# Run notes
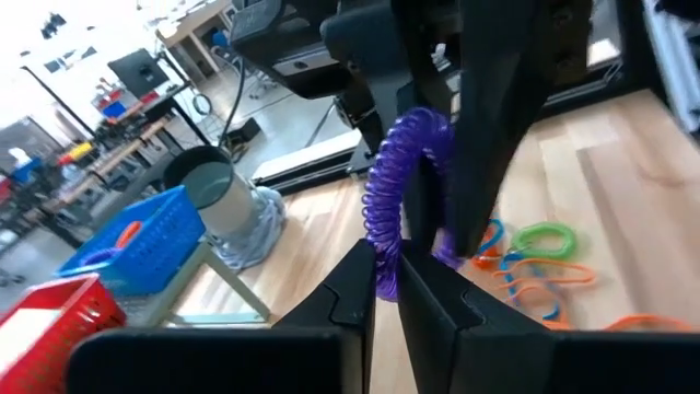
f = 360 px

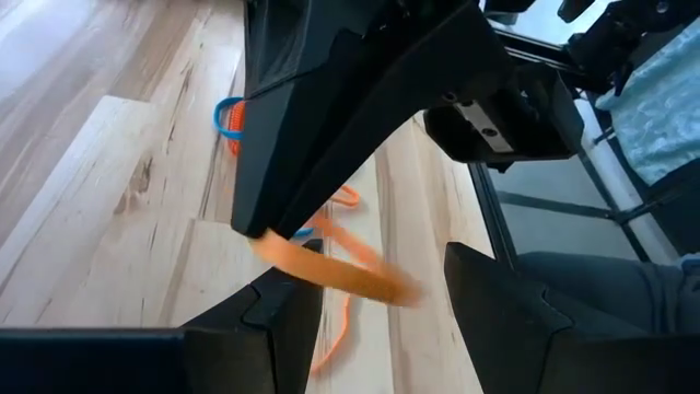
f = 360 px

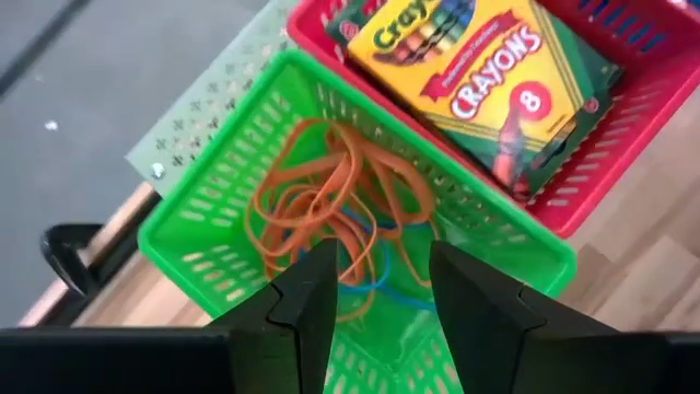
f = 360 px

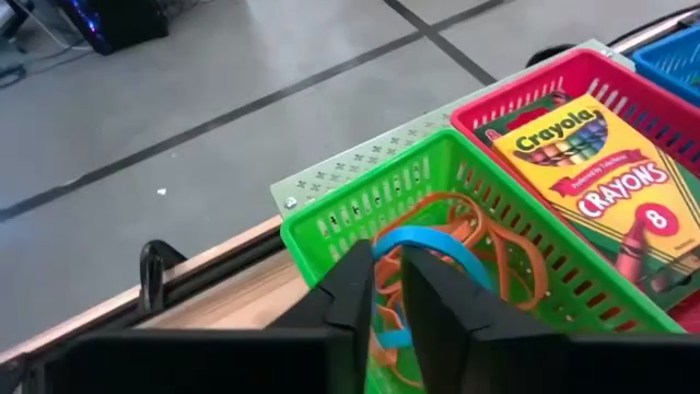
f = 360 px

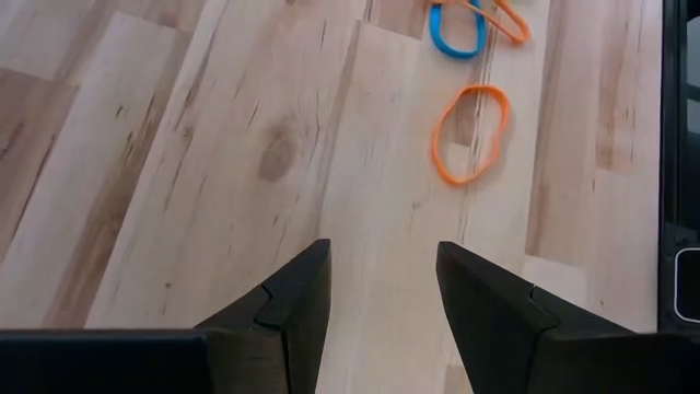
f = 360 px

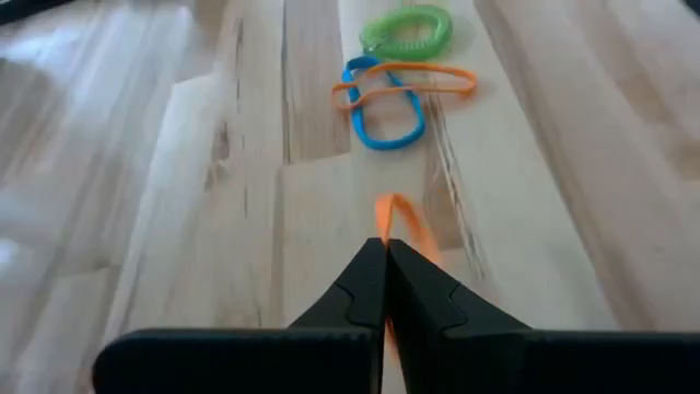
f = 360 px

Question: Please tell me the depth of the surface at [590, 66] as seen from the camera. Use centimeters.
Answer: 17.7

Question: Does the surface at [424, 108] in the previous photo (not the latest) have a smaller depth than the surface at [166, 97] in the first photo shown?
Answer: Yes

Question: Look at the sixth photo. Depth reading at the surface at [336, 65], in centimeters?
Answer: 22.8

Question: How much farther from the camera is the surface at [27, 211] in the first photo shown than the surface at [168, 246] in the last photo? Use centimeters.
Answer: 290.5

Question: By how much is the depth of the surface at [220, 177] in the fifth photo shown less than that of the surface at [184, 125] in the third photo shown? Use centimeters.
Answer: 3.1

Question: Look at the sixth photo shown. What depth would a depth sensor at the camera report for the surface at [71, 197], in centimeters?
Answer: 23.1

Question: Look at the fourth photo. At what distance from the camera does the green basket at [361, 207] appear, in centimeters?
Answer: 20.0

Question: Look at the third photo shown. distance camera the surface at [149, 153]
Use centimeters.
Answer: 22.1

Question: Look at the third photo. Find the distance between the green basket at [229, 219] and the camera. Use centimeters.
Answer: 19.7

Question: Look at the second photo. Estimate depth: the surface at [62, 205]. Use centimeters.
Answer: 21.3

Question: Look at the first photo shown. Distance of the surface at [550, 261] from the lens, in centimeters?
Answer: 31.8

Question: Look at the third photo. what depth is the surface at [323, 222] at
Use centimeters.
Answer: 18.6

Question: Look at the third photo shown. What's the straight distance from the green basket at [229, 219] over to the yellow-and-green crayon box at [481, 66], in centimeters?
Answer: 14.9

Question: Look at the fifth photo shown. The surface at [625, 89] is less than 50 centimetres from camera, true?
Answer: Yes

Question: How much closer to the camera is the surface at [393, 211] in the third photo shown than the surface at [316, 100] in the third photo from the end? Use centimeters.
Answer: 176.5

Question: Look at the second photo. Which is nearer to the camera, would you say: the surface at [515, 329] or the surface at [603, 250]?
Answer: surface at [515, 329]

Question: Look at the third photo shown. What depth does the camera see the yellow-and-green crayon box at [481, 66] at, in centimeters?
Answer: 15.5

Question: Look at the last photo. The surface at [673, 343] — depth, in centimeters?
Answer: 3.5

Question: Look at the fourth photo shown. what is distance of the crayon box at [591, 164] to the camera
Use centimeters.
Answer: 18.6

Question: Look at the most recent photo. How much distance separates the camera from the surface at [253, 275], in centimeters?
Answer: 16.7

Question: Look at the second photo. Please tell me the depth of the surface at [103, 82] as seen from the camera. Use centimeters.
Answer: 27.9

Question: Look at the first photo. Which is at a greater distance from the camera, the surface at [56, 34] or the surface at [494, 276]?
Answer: surface at [56, 34]

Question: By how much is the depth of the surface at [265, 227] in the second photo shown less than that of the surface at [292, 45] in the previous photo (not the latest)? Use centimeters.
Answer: 13.3

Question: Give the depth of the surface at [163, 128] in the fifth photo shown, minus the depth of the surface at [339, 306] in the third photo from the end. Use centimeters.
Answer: 12.4

